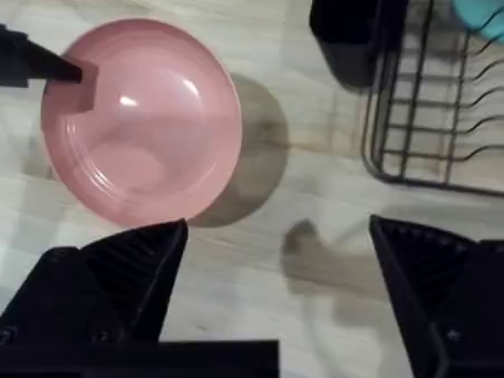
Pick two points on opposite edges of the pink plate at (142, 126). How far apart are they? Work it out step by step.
True span ≈ 17.2 cm
Edges: (45, 136), (238, 106)
Span in the image = √((238 − 45)² + (136 − 106)²) = 195 px
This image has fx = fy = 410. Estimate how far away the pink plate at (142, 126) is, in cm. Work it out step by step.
Distance from the camera = focal length × true span ÷ span in the image = 410 × 17.2 ÷ 195 = 36.2 cm
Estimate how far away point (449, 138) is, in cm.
41.8
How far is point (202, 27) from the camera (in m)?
0.488
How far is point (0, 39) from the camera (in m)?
0.275
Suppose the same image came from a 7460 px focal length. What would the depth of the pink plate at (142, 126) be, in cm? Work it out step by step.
Distance from the camera = focal length × true span ÷ span in the image = 7460 × 17.2 ÷ 195 = 658.0 cm
